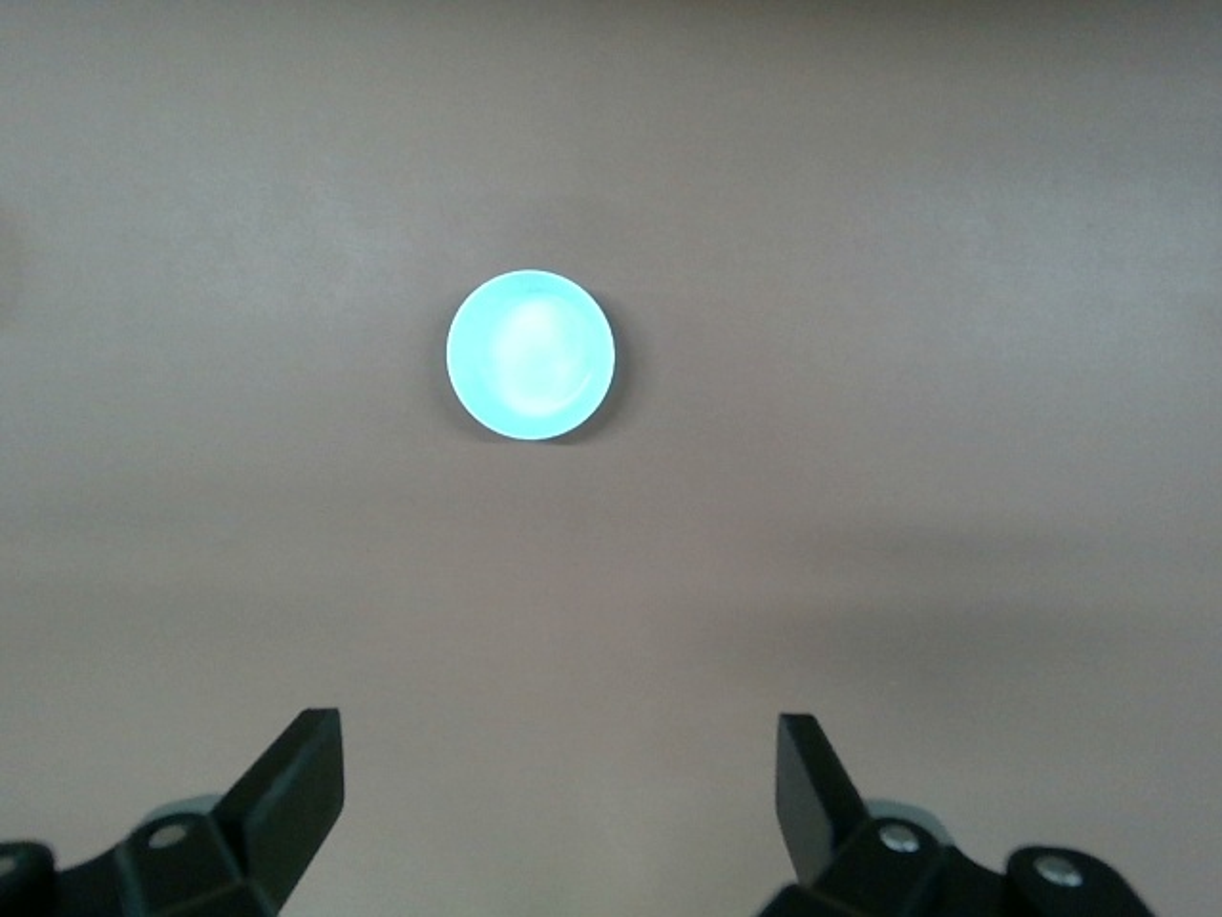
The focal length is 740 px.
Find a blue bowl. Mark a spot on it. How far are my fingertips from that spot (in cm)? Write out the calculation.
Where the fingertips would meet: at (567, 730), depth ≈ 16.4 cm
Blue bowl: at (531, 356), depth ≈ 56.1 cm
Forward = object depth - fingertip depth = 56.1 - 16.4 = 39.7 cm
Right of the fingertips ≈ -5.3 cm
Down from the fingertips ≈ -13.9 cm
Straight-line distance = sqrt(forward^2 + right^2 + down^2) = sqrt(39.7^2 + (-5.3)^2 + (-13.9)^2) = 42.4 cm
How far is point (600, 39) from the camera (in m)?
0.536
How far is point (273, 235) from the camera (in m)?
0.558
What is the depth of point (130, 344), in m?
0.571
